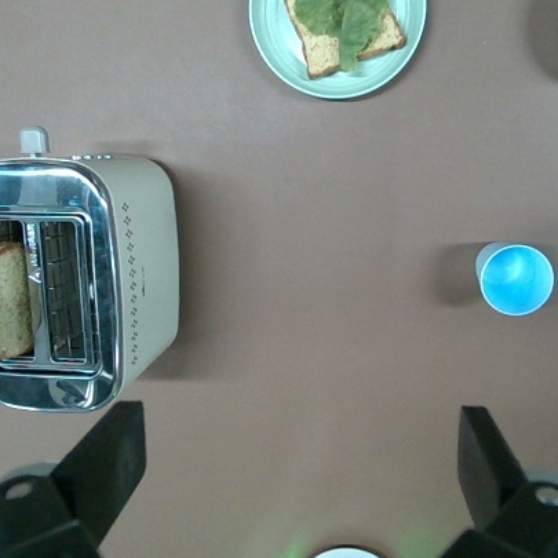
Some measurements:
Which side of the fingers is the toaster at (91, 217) on, and how far over? Answer: left: 9 inches
How far is the toaster in front of your fingers, counting only the direction they point? Answer: 13 inches
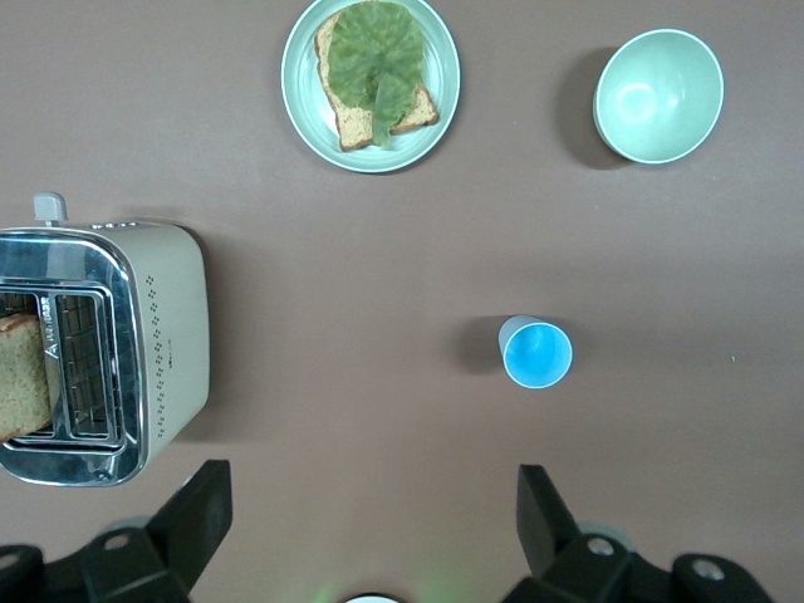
Which side of the fingers is the toaster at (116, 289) on, and how far over? Answer: left: 10 inches
How far is the toaster in front of your fingers, counting only the direction they point? Answer: 11 inches
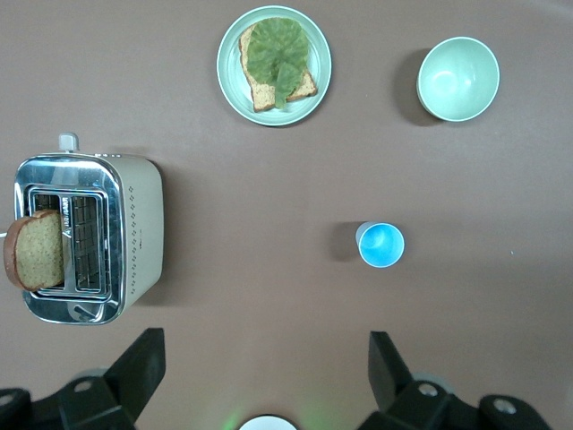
Which side of the fingers is the toaster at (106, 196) on, and how far over? Answer: left: 10 inches
How far is the toaster in front of your fingers, counting only the direction they point? Answer: 13 inches
